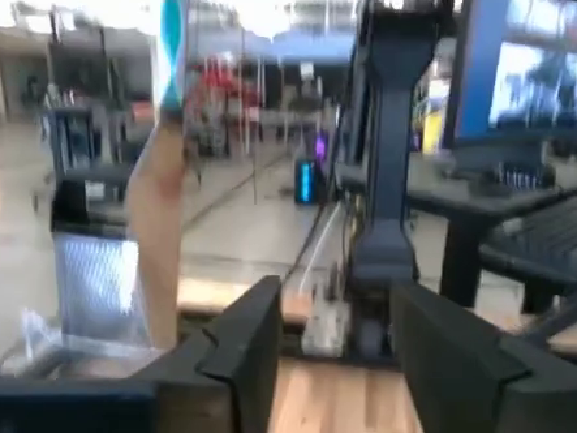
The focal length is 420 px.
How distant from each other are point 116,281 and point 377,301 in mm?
297

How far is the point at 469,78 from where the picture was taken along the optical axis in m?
0.701

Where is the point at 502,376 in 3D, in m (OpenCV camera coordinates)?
(0.031, 0.023, 0.059)

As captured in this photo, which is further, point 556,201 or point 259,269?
point 259,269

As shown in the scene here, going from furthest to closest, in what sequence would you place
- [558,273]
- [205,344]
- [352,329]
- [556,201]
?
[556,201] > [558,273] > [352,329] > [205,344]

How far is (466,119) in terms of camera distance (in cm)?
72.6

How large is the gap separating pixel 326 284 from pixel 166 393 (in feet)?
2.099

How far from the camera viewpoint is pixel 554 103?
85.3 centimetres

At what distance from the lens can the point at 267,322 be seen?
83mm

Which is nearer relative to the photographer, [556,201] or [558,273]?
[558,273]

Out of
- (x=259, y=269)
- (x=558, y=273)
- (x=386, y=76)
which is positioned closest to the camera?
(x=386, y=76)

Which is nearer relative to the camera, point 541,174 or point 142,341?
point 142,341

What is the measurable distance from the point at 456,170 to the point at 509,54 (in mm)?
316

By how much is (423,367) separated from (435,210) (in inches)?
30.24

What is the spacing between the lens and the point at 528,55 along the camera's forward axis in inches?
30.20

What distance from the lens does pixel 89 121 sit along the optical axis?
3.746 metres

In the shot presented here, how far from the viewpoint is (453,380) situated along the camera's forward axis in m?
0.071

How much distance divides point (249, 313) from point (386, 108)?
0.403 metres

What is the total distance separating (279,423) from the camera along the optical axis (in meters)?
0.426

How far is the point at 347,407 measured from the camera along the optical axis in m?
0.450

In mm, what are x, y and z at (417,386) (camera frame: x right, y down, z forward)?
(27, 36, 87)

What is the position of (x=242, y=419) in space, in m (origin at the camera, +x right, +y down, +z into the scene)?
(-0.007, 0.032, 0.066)

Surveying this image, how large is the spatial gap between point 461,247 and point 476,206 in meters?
0.085
